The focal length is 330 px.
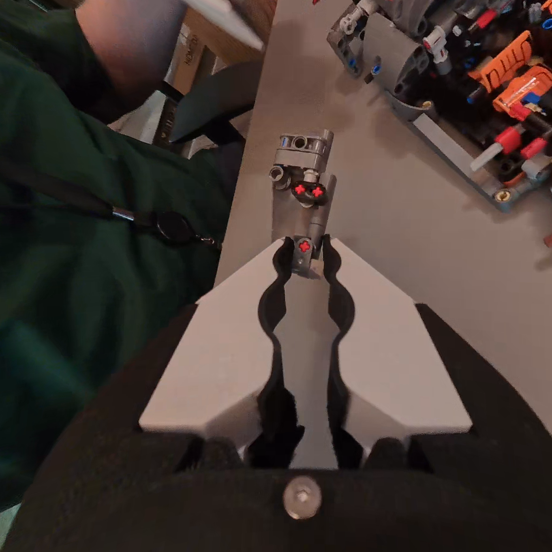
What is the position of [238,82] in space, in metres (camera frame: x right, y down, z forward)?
(-0.052, -0.296, 0.500)

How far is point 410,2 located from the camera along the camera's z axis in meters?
0.154

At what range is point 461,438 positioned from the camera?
0.059 meters

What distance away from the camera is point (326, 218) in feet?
0.481

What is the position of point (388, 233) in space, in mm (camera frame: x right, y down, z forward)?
(71, -26, 194)

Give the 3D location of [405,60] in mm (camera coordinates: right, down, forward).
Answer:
(68, -111, 159)

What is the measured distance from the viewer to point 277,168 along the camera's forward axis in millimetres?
153

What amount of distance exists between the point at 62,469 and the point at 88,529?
0.015m

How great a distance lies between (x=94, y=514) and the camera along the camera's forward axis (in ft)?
0.178

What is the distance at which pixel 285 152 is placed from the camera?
154 mm

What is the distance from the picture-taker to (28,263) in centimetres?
25.1

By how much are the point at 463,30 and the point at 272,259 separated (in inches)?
5.56

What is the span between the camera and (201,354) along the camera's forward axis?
0.263 feet

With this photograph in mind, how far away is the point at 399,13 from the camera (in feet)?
0.545
